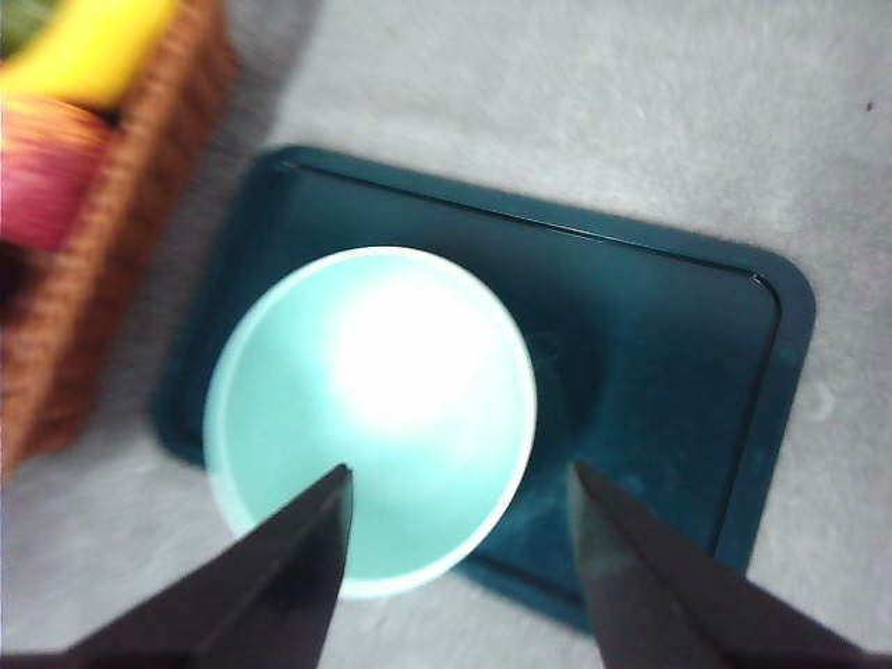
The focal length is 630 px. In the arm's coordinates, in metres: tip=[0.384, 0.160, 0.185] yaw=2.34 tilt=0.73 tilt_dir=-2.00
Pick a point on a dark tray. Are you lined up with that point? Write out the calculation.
Dark tray: pixel (666, 335)
Where the gripper would land if lowered straight down: (565, 508)
Offset right in the image ~ 0.045 m
Offset up in the image ~ 0.069 m
Image right, in the arm's axes = (cos(yaw), sin(yaw)) = (cos(2.34), sin(2.34)) = (-0.696, 0.718)
Image up, in the arm's axes = (-sin(yaw), cos(yaw)) = (-0.718, -0.696)
Move = offset right * image right + offset up * image up = 0.045 * (-0.696, 0.718) + 0.069 * (-0.718, -0.696) = (-0.081, -0.016) m
Goal = tip + move = (0.384, 0.160) + (-0.081, -0.016) = (0.303, 0.144) m
Length of the move = sqrt((-0.081)**2 + (-0.016)**2) = 0.083 m
Lined up (within 0.02 m)? 0.083 >= 0.02, so no
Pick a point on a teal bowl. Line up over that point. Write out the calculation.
Teal bowl: pixel (379, 361)
Where the gripper would land if lowered straight down: (565, 508)
Offset right in the image ~ -0.078 m
Offset up in the image ~ 0.062 m
Image right, in the arm's axes = (cos(yaw), sin(yaw)) = (cos(2.34), sin(2.34)) = (-0.696, 0.718)
Image up, in the arm's axes = (-sin(yaw), cos(yaw)) = (-0.718, -0.696)
Move = offset right * image right + offset up * image up = -0.078 * (-0.696, 0.718) + 0.062 * (-0.718, -0.696) = (0.010, -0.099) m
Goal = tip + move = (0.384, 0.160) + (0.010, -0.099) = (0.394, 0.061) m
Length of the move = sqrt(0.010**2 + (-0.099)**2) = 0.100 m
Lined up before moving (within 0.02 m)? 0.100 >= 0.02, so no
